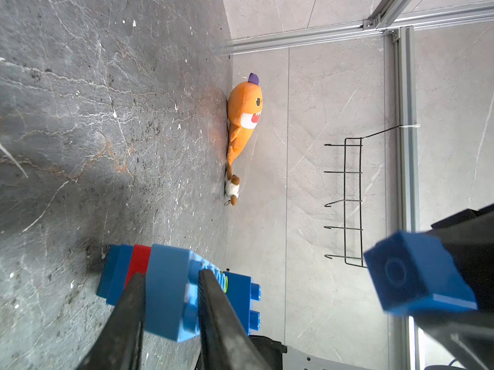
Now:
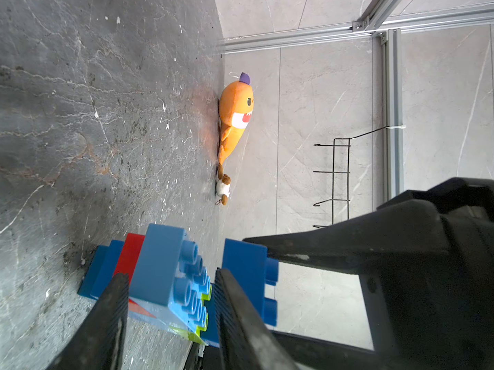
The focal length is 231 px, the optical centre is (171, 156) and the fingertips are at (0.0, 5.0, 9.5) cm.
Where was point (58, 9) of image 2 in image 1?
[81, 14]
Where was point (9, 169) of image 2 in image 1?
[39, 165]
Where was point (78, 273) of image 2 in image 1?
[98, 266]
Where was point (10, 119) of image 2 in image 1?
[40, 118]
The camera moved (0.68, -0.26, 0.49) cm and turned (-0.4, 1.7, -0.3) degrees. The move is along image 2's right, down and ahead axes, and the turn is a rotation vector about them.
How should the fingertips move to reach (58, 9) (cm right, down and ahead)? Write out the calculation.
In image 1: (81, 14)
Lens distortion: small
Without the rotation = (81, 14) rotated by (0.4, -1.7, 0.3) degrees = (73, 10)
Disparity in x = 73 − 58 = 15 px
Pixels from centre = 73 − 171 = -98 px
Depth = (focal length × move right − pixels from centre × move ahead) / disparity = (231 × 0.68 − (-98) × 0.49) / 15 = (157.08 − (-48.02)) / 15 = 205.1 / 15 = 13.7 cm
Right of the camera ≈ -6.7 cm
Down from the camera ≈ -8.2 cm
From the fingertips = (right, down, depth) − fingertips = (-6.7, -8.2, 13.7) − (0.0, 5.0, 9.5) = (-6.7, -13.2, 4.2) cm
Between the fingers? no
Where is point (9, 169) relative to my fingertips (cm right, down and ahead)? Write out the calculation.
In image 1: (39, 165)
Lens distortion: small
Without the rotation = (39, 165) rotated by (0.4, -1.7, 0.3) degrees = (30, 163)
Disparity in x = 30 − 9 = 21 px
Pixels from centre = 30 − 171 = -141 px
Depth = (focal length × move right − pixels from centre × move ahead) / disparity = (231 × 0.68 − (-141) × 0.49) / 21 = (157.08 − (-69.09)) / 21 = 226.17 / 21 = 10.8 cm
Right of the camera = (x − centre x) × depth / focal length = (9 − 171) × 10.8 / 231 = -7.6 cm
Down from the camera = (y − centre y) × depth / focal length = (169 − 156) × 10.8 / 231 = 0.6 cm
From the fingertips = (right, down, depth) − fingertips = (-7.6, 0.6, 10.8) − (0.0, 5.0, 9.5) = (-7.6, -4.4, 1.3) cm
Between the fingers? no
